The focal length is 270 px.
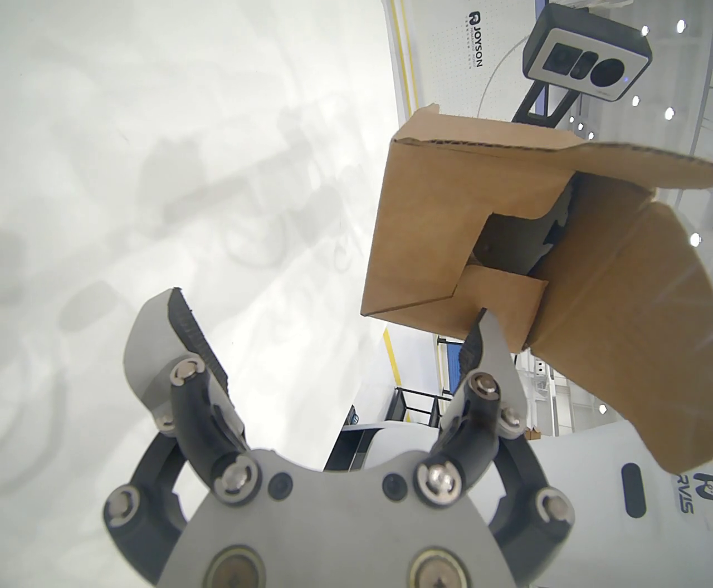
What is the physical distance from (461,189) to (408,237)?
0.03 m

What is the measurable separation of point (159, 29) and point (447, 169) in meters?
0.22

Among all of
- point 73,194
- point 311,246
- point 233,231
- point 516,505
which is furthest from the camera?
point 311,246

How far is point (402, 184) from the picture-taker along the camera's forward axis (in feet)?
0.31

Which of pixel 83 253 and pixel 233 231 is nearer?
pixel 83 253

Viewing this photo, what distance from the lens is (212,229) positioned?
0.687 ft

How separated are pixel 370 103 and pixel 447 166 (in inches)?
18.31

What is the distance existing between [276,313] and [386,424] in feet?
1.84

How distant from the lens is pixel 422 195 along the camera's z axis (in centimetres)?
9.5

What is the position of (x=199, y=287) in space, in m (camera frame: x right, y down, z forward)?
(-0.109, -0.009, 0.203)

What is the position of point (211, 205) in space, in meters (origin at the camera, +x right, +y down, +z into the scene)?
(-0.102, -0.074, 0.207)

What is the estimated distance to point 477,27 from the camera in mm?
1986

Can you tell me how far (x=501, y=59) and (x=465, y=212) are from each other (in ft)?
9.93

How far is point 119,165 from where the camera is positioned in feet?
0.49

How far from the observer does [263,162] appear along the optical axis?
0.824 ft

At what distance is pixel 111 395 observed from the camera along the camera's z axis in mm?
153

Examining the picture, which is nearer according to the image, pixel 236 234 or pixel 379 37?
pixel 236 234

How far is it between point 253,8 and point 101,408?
340 mm

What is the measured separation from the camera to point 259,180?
24.9 cm

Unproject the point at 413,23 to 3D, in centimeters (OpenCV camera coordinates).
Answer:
(63.2, -241.1, 217.2)

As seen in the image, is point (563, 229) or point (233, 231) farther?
point (233, 231)

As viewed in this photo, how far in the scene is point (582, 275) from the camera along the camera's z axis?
9.6 centimetres

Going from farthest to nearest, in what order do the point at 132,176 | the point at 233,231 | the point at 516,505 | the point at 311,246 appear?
1. the point at 311,246
2. the point at 233,231
3. the point at 132,176
4. the point at 516,505
